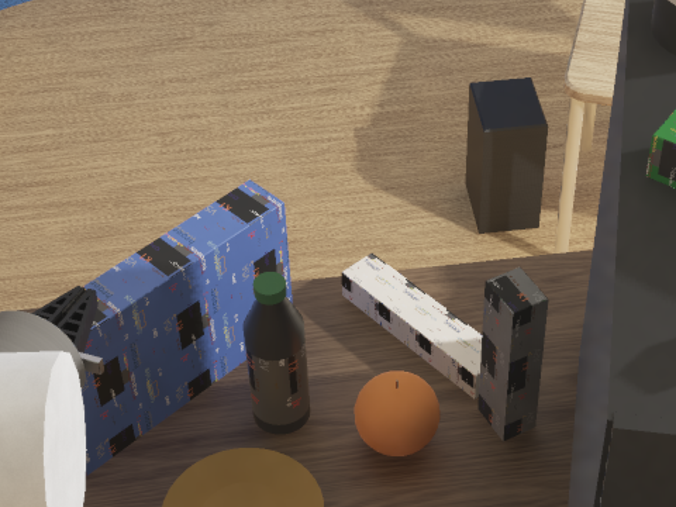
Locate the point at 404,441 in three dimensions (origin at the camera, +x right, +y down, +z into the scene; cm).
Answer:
(6.3, 17.8, 133.9)

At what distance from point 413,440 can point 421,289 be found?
0.248m

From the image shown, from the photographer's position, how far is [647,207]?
0.911 metres

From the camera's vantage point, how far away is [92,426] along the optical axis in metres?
1.347

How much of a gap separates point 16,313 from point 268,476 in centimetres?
43.3

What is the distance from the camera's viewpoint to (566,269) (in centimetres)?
156.1

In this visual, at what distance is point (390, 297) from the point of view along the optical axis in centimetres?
148.8

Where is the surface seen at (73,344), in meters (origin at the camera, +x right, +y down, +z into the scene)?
(-0.187, 0.064, 1.018)

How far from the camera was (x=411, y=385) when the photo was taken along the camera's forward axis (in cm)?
135.1

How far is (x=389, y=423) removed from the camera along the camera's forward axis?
4.375ft

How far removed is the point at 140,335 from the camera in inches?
52.44

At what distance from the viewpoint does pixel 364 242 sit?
9.741 ft

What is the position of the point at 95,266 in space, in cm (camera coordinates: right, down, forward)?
(-49.7, 2.8, 294.4)

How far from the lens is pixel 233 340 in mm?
1445
